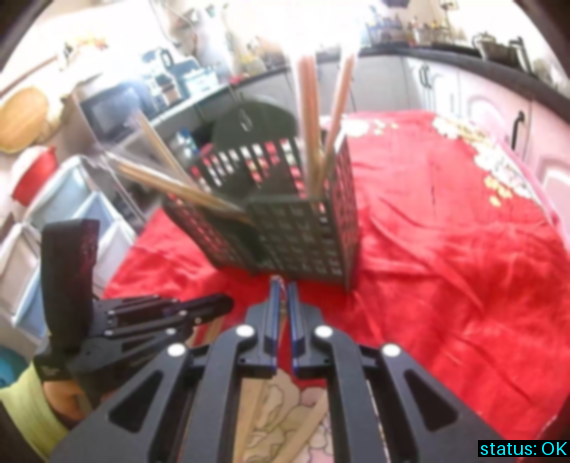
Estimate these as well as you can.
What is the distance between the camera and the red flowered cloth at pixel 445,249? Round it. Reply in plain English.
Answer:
It's roughly 16 centimetres from the lens.
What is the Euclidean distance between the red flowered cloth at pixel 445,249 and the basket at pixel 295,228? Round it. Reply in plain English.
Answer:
Around 14 centimetres, point to point.
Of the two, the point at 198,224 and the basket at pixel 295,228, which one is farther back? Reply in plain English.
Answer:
The farther one is the point at 198,224.
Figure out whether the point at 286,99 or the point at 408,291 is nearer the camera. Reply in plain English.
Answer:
It looks like the point at 408,291 is nearer.
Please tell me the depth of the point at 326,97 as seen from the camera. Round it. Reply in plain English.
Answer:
Somewhere near 130 centimetres.
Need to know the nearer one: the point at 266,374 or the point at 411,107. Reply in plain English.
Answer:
Should be the point at 266,374.
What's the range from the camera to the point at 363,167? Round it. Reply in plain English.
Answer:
Estimated at 30 centimetres.
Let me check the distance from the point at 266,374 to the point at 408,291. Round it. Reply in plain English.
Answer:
I'd say 14 centimetres.
